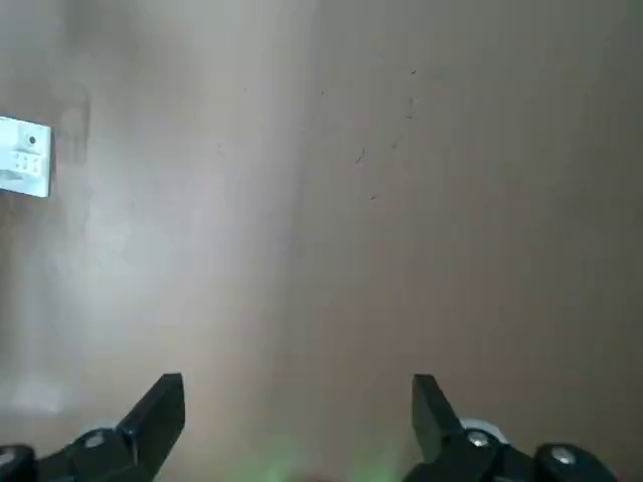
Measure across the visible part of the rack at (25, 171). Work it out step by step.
True size ≈ 10.0 cm
Edges: (26, 122), (26, 194)
Size in pixels = 194 − 122 = 72 px
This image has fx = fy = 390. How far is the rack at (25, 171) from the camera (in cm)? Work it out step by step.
Depth = focal length × true size / size in pixels = 390 × 10.0 / 72 = 54.2 cm
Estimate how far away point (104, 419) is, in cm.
64.5
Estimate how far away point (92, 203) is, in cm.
55.6
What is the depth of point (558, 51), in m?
0.499
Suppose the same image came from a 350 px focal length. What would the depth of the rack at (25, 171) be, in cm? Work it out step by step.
Depth = focal length × true size / size in pixels = 350 × 10.0 / 72 = 48.6 cm
